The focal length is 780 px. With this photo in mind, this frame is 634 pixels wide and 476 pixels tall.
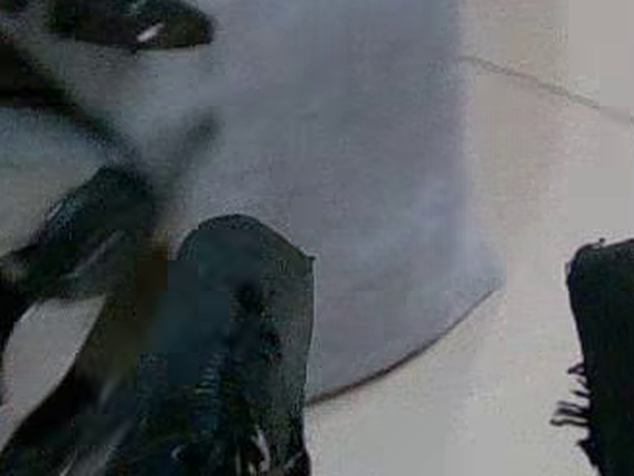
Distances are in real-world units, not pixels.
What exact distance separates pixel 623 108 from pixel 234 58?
480 millimetres

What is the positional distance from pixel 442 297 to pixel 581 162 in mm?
212

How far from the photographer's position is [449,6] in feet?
1.534

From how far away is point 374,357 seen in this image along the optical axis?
62.6cm

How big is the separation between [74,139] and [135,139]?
33mm

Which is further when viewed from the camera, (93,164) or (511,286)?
(511,286)

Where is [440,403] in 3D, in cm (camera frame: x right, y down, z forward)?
(10.0, 13.3, 63.6)

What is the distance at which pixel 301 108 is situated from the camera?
0.453m

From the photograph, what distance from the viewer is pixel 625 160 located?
28.62 inches

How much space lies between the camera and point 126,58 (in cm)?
41.1

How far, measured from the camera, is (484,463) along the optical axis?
0.614 meters

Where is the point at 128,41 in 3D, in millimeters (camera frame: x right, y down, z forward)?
(-87, -91, 368)

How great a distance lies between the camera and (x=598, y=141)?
2.411 ft

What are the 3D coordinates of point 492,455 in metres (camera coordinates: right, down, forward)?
(0.137, 0.170, 0.615)

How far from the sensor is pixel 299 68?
436 millimetres

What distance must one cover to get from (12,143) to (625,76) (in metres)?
0.605

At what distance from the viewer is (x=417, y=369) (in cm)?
64.8

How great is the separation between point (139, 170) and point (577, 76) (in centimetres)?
49.3

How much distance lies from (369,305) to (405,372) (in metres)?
0.097

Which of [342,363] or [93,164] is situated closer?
[93,164]
